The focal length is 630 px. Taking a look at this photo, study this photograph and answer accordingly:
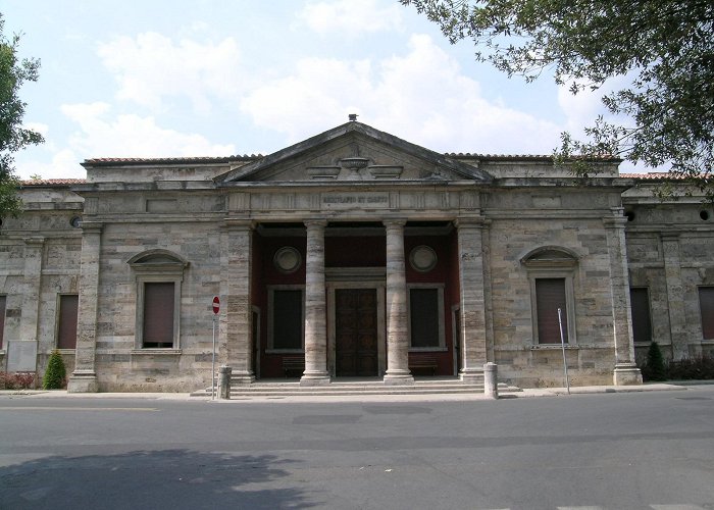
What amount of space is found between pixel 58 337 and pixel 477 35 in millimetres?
20714

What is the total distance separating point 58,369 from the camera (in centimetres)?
2258

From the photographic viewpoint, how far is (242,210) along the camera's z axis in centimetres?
2150

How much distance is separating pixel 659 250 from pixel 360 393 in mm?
13434

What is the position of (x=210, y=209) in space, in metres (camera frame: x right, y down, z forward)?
(-5.07, -1.57, 21.91)

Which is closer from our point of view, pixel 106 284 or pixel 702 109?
pixel 702 109

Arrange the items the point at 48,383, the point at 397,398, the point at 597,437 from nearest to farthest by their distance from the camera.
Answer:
the point at 597,437 < the point at 397,398 < the point at 48,383

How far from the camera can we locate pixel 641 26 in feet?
26.7

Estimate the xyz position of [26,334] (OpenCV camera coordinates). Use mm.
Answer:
(-12423, 2967, 23734)

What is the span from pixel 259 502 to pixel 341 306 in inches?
686

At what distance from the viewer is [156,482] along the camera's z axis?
25.5ft

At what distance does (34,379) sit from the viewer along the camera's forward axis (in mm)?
23219

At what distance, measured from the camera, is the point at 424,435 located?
11.3 m

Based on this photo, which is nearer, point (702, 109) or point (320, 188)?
point (702, 109)

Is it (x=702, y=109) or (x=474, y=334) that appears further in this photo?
(x=474, y=334)

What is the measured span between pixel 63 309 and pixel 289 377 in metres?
9.08

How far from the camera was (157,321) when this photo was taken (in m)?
21.8

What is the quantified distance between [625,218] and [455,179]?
246 inches

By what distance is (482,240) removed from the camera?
2169 cm

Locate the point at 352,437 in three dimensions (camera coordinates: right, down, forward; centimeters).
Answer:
(-8, 323, 1123)

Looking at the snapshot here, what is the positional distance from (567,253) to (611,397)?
5861 mm

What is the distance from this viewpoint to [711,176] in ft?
31.2

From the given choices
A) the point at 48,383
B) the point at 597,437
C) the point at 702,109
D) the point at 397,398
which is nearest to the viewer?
the point at 702,109
